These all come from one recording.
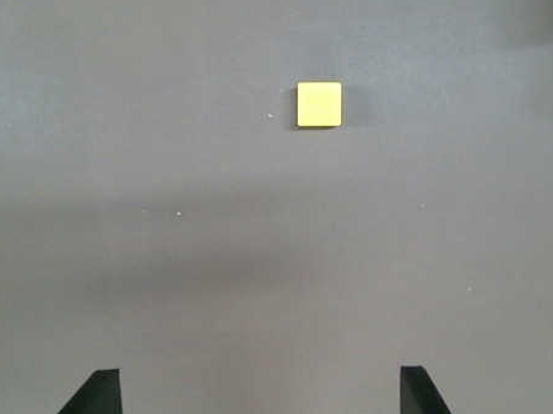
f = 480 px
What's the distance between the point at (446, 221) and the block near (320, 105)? Approximately 221 mm
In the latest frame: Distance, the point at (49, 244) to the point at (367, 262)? Approximately 426 mm
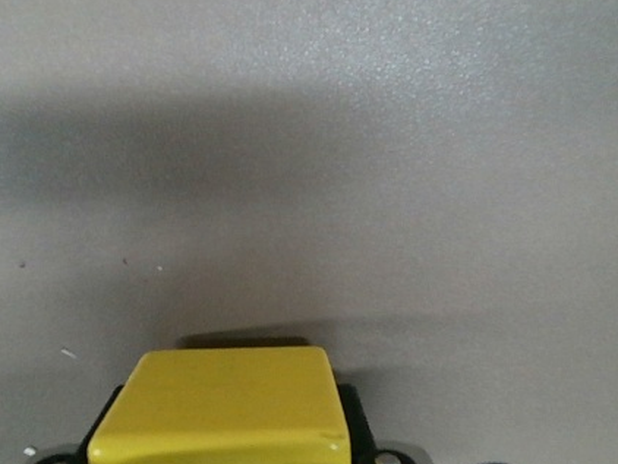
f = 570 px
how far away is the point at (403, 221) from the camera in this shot Approximately 157 mm
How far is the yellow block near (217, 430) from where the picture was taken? Approximately 108 mm
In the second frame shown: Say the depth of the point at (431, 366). Approximately 167 mm
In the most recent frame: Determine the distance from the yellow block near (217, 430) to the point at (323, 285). Approximately 60 mm
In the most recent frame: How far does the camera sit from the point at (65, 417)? Approximately 163 mm
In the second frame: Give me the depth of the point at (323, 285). Approximately 160 mm
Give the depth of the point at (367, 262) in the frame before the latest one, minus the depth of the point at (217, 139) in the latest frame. 470 mm
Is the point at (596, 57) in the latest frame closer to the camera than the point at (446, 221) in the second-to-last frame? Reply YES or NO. YES
